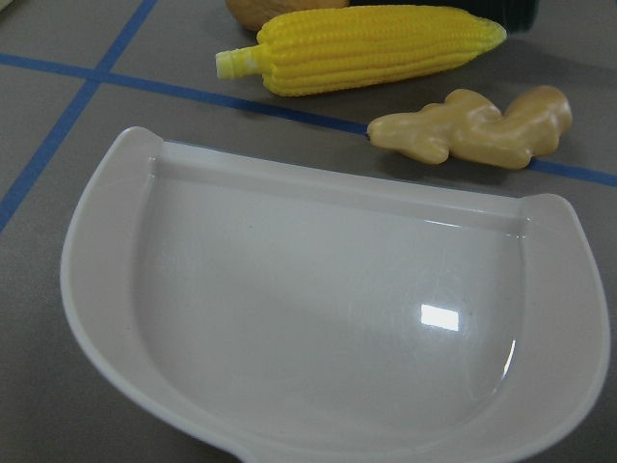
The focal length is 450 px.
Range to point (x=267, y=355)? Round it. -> 8in, roughly.
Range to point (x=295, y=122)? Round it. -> 11in, roughly.
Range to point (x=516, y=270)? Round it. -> 9in, roughly.
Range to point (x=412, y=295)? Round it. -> 9in, roughly.
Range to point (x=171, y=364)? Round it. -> 8in, roughly.
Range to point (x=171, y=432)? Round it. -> 7in, roughly.
